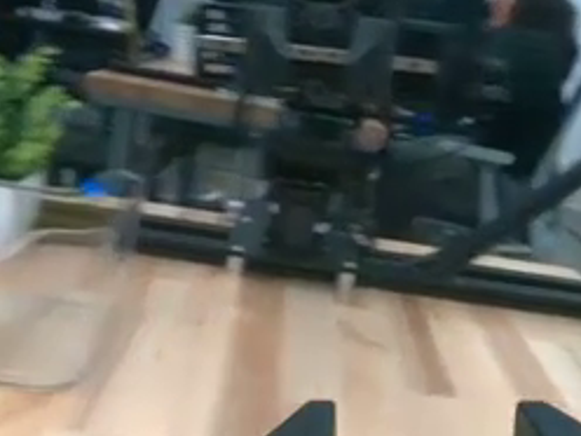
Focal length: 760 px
**What's the z-distance of pixel (272, 282) from the camera? Answer in a sentence.**
By my estimate, pixel (272, 282) is 28.4in from the camera.

**Is pixel (113, 33) out past 300in from the camera?**
No

**Can you tell if pixel (162, 139) is more than 65in away from the camera?**
Yes

